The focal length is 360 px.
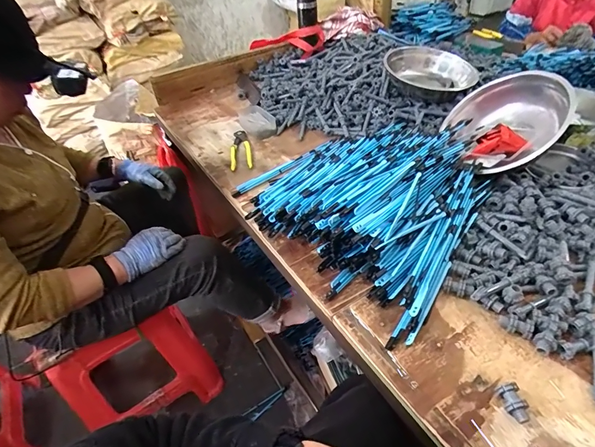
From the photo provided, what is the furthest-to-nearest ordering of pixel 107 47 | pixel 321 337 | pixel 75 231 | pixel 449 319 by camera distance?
pixel 107 47 → pixel 321 337 → pixel 75 231 → pixel 449 319

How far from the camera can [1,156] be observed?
61.6cm

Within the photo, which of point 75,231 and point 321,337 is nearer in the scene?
point 75,231

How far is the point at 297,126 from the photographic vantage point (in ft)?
3.080

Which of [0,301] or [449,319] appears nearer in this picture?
[449,319]

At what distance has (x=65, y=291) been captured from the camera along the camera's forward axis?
0.640 m

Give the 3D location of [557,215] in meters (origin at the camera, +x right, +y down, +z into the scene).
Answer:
(0.415, -0.013, 0.574)

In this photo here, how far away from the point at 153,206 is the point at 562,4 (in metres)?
1.669

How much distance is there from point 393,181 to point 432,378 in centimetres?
28.2

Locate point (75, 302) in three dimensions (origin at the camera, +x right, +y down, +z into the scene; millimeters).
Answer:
(-401, 143, 651)

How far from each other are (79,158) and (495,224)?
36.06 inches

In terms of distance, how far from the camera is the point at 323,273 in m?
0.560

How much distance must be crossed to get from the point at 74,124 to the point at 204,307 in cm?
146.8

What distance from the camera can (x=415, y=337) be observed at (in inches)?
18.29

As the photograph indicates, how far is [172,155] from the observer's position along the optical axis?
1.198 meters

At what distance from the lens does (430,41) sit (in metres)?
1.301

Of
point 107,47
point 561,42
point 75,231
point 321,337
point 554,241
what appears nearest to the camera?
point 554,241

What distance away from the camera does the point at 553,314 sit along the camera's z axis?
461 mm

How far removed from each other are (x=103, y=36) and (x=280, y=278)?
5.267ft

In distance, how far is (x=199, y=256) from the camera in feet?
2.562

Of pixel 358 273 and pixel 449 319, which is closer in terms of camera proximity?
pixel 449 319

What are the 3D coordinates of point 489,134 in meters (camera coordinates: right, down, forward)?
(0.357, -0.165, 0.668)

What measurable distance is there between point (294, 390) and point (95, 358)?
63.2 centimetres
